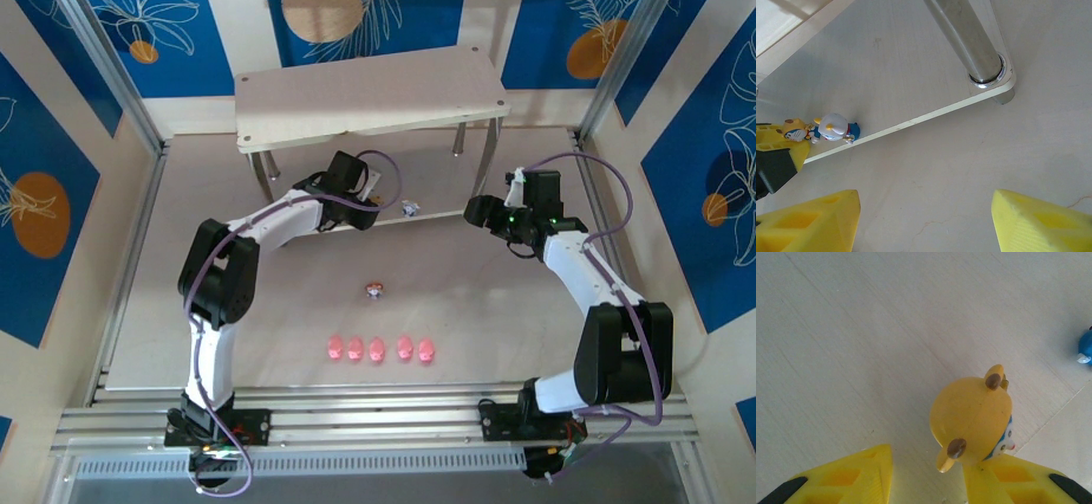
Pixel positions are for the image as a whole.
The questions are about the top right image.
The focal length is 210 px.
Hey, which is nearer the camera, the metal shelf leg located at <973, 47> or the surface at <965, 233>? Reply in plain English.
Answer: Between the surface at <965, 233> and the metal shelf leg located at <973, 47>, the nearer to the camera turns out to be the metal shelf leg located at <973, 47>.
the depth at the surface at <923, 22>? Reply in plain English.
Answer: The estimated depth of the surface at <923, 22> from the camera is 211 millimetres.
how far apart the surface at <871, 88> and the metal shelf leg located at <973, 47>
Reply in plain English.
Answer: The surface at <871, 88> and the metal shelf leg located at <973, 47> are 144 millimetres apart.
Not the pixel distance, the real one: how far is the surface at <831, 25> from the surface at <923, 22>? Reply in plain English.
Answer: distance from the surface at <831, 25> to the surface at <923, 22> is roughly 176 millimetres
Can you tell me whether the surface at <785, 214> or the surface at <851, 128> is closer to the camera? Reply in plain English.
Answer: Comparing how far the surface at <785, 214> and the surface at <851, 128> are from the camera, the nearer is the surface at <785, 214>.
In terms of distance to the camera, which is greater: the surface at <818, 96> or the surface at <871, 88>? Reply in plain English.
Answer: Comparing the surface at <818, 96> with the surface at <871, 88>, the object at greater depth is the surface at <818, 96>.
